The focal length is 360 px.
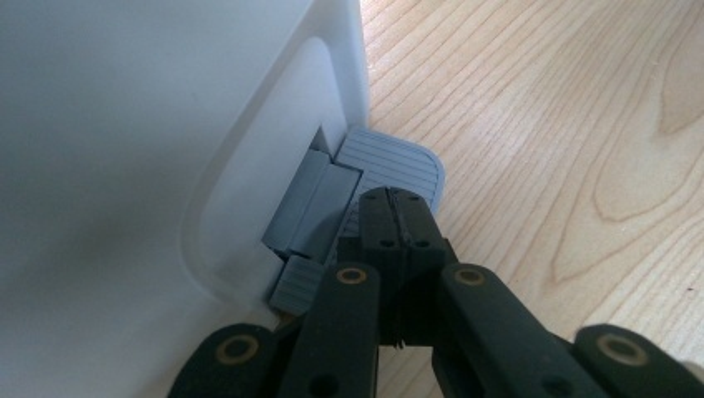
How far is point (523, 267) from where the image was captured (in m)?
0.12

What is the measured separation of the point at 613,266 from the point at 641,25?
4.32 inches

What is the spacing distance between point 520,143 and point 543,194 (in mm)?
22

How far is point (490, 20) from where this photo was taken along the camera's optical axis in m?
0.16

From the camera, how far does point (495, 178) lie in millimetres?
129

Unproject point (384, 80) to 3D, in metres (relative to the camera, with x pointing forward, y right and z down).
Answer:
(0.155, 0.014, -0.051)

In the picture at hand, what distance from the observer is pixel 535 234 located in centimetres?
11.9

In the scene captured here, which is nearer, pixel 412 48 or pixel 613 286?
pixel 613 286

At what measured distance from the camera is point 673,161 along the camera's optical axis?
0.12 metres

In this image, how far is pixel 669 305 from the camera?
105 millimetres

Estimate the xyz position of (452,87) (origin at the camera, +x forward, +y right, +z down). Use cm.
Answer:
(14.9, 4.2, -4.7)

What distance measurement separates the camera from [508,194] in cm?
12.6

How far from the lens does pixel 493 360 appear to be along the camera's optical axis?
0.05 m

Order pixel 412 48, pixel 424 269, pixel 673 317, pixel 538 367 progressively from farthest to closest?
pixel 412 48 → pixel 673 317 → pixel 424 269 → pixel 538 367

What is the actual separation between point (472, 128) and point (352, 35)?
6.6cm

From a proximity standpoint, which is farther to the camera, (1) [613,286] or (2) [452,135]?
(2) [452,135]

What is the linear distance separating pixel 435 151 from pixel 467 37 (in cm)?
6.3

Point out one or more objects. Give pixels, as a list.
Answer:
- ribbed grey pedal (391, 163)
